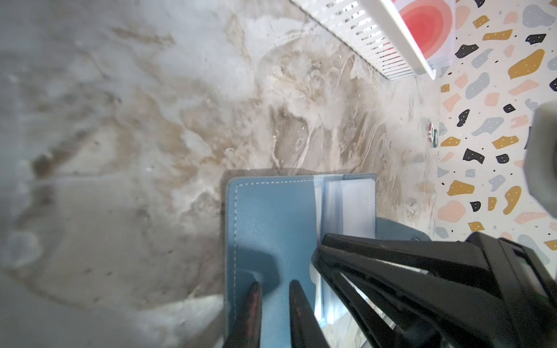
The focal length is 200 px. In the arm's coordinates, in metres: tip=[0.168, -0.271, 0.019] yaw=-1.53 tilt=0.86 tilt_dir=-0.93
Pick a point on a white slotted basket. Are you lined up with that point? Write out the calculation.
White slotted basket: at (366, 23)
Where the gripper would land if lowered vertically: (263, 290)
Error right in the picture ≈ 0.066 m
Error up in the picture ≈ 0.145 m
Picture right, in the arm's axes = (cos(yaw), sin(yaw)) = (cos(-1.53), sin(-1.53)) = (0.041, -0.999)
Picture up, in the arm's axes = (-sin(yaw), cos(yaw)) = (0.999, 0.041)
Move = error right × picture right + error up × picture up = 0.066 × (0.041, -0.999) + 0.145 × (0.999, 0.041) = (0.148, -0.060) m
New position = tip + move = (0.168, -0.271) + (0.148, -0.060) = (0.316, -0.331) m
Distance to move = √(0.148² + (-0.060)²) = 0.160 m
Lined up (within 0.02 m)? 0.160 ≥ 0.02, so no
